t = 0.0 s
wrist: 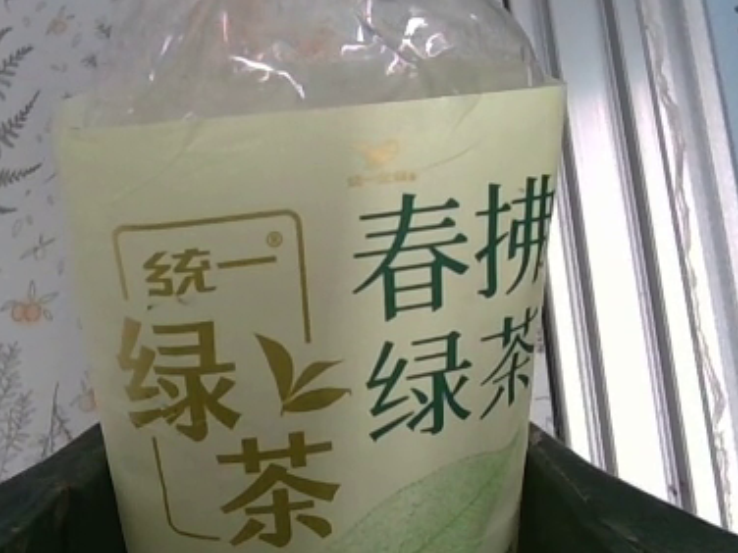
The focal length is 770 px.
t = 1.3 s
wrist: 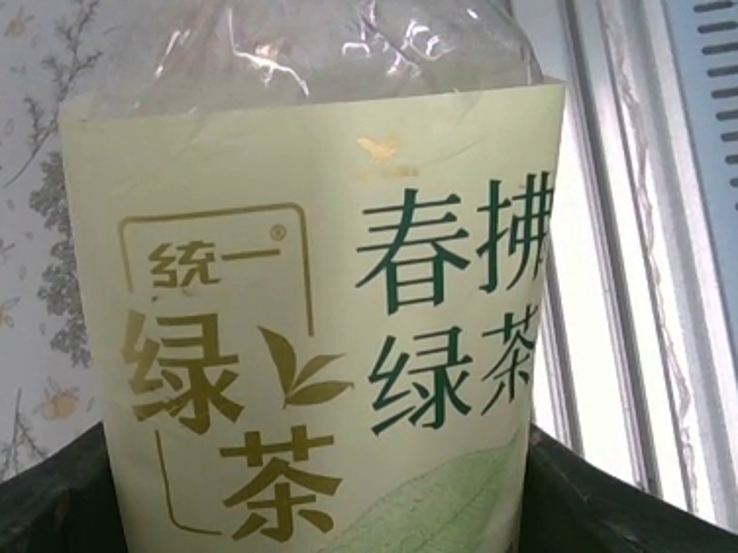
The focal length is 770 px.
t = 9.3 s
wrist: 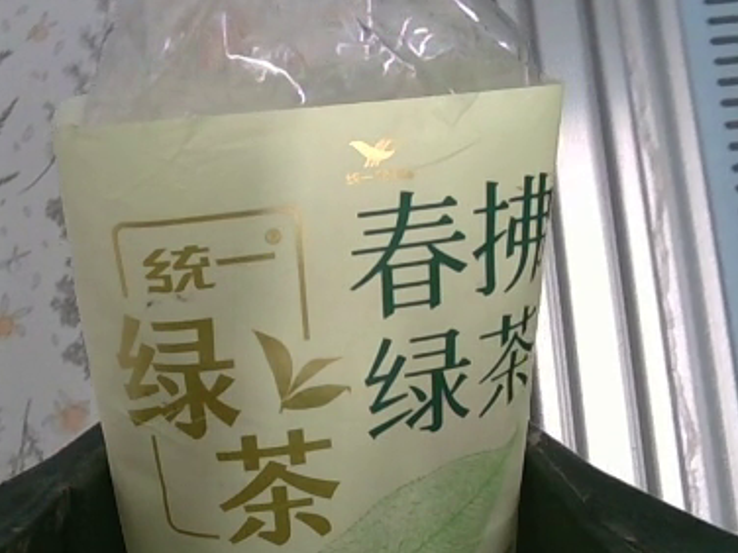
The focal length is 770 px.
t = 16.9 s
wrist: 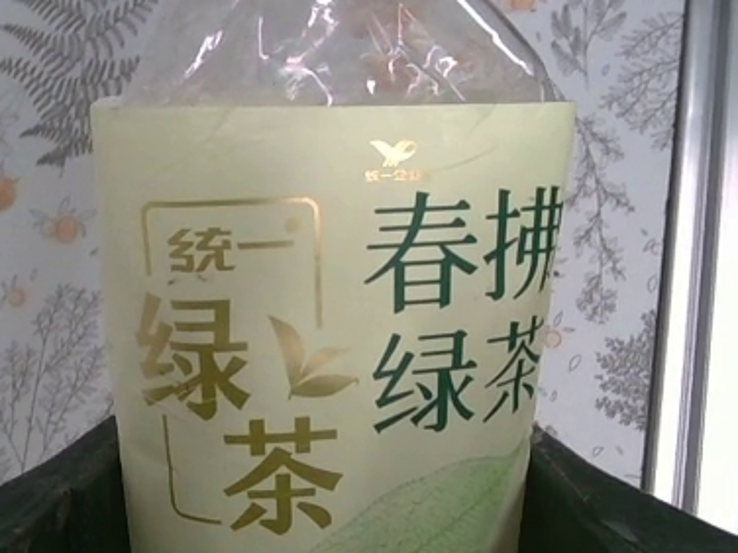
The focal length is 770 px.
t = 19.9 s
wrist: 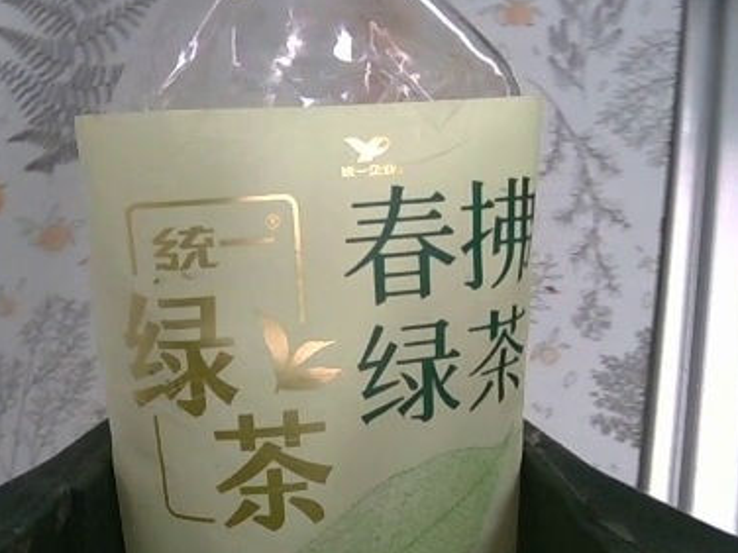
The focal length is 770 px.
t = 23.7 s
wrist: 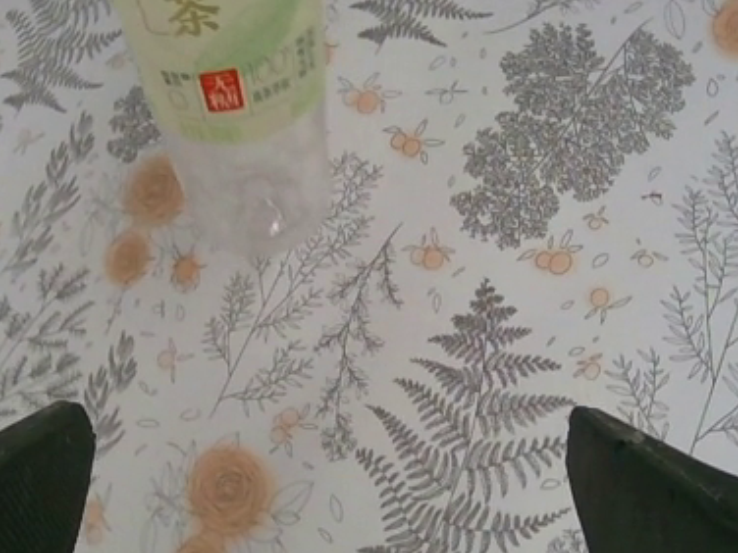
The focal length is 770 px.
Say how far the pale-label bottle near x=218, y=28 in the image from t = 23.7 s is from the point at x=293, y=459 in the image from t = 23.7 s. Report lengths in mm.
approx 221 mm
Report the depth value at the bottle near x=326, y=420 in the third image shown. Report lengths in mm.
I'd estimate 89 mm.
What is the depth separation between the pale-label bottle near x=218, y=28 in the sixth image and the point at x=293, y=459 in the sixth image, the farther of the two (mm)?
153 mm behind.
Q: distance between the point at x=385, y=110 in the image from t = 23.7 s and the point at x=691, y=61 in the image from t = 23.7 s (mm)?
I'd say 149 mm.
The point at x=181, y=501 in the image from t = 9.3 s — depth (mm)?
Its depth is about 92 mm.
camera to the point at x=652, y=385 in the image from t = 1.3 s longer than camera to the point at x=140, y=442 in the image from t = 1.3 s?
yep
